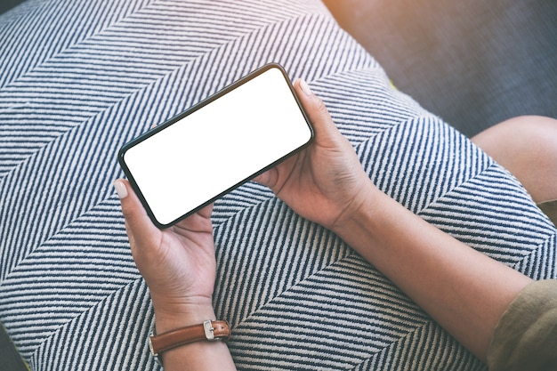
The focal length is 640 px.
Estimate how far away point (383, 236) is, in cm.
50.7
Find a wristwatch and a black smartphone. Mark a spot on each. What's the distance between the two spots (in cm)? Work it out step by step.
Wristwatch: at (188, 336), depth ≈ 47.3 cm
Black smartphone: at (216, 146), depth ≈ 48.2 cm
Gap in the image plane ≈ 14.3 cm
Depth gap = 48.2 − 47.3 = 0.9 cm
Distance = √(gap in the image plane² + depth gap²) = √(14.3² + 0.9²) = 14.3 cm
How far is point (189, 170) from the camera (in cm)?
48.2
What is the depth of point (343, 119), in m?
0.539
